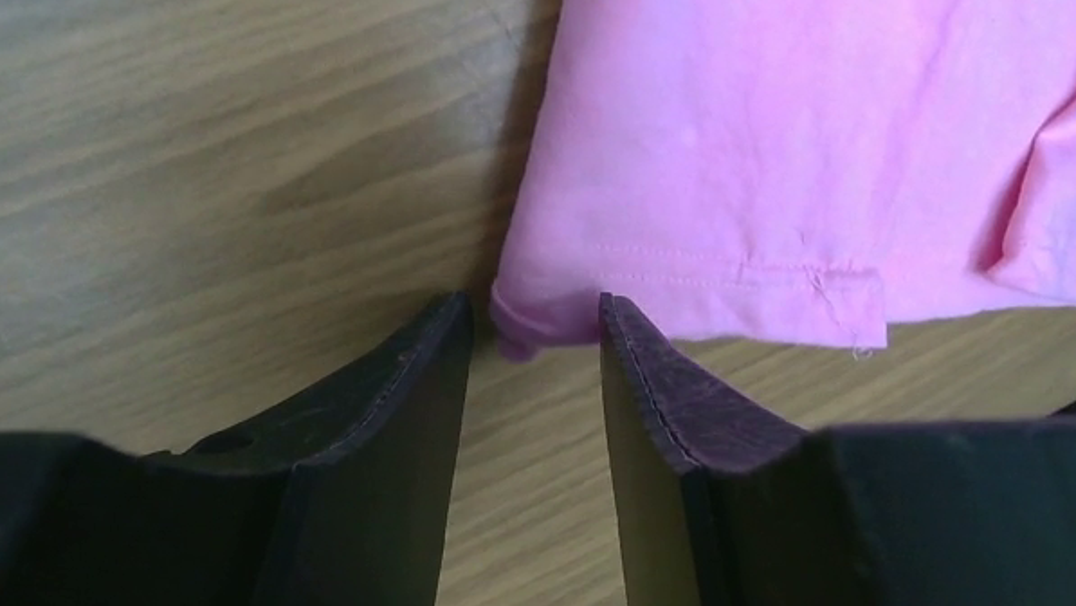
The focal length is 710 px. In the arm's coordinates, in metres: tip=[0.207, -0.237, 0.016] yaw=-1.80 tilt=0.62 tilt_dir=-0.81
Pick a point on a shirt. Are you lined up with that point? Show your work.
Shirt: pixel (826, 58)
Where the gripper would land, going straight down: (532, 307)
Offset right in the picture: about 0.070 m
Offset up in the picture: about 0.047 m
Picture right, in the arm's axes = (cos(yaw), sin(yaw)) = (cos(-1.80), sin(-1.80)) = (-0.227, -0.974)
Picture up, in the arm's axes = (-sin(yaw), cos(yaw)) = (0.974, -0.227)
Move = offset right * picture right + offset up * picture up = 0.070 * (-0.227, -0.974) + 0.047 * (0.974, -0.227) = (0.030, -0.079) m
New position = tip + move = (0.207, -0.237) + (0.030, -0.079) = (0.237, -0.316) m
Length of the move = sqrt(0.030^2 + (-0.079)^2) = 0.085 m
Lined up (within 0.02 m)? 0.085 >= 0.02, so no
